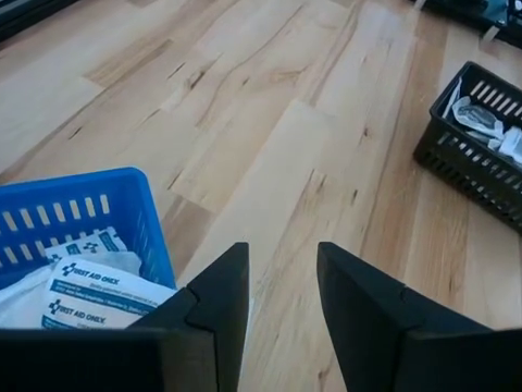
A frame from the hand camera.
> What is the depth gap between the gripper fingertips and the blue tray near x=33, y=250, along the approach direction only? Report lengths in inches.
2.7
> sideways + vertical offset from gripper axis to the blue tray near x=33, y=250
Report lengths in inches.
left: 5.1, then down: 1.4
